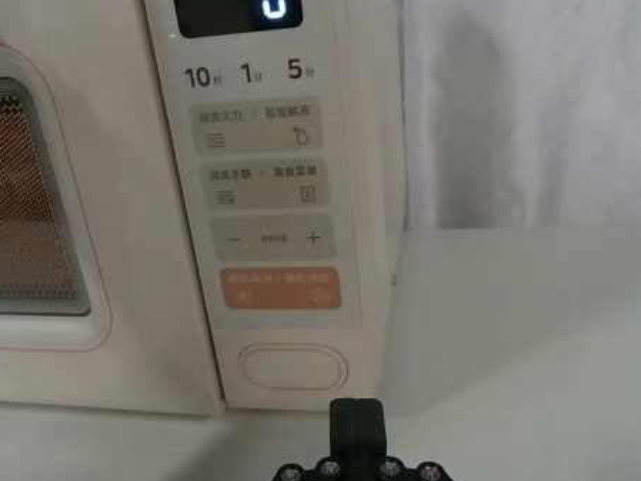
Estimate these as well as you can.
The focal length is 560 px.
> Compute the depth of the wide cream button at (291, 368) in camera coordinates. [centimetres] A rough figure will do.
About 29 cm from the camera.
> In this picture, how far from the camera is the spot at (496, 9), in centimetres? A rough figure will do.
It's roughly 52 cm from the lens.
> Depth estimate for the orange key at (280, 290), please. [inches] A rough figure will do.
It's 11 in away.
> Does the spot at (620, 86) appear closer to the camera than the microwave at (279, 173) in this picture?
no
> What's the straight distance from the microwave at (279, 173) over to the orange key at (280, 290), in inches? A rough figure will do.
approx 2 in
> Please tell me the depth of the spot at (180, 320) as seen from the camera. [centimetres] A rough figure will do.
29 cm or so.
